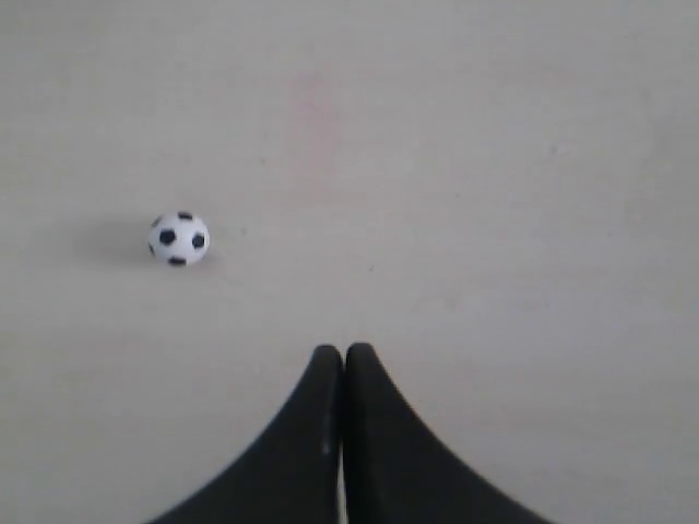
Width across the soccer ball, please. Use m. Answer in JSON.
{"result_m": 0.034}
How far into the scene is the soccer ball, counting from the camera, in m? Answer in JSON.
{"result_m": 0.316}
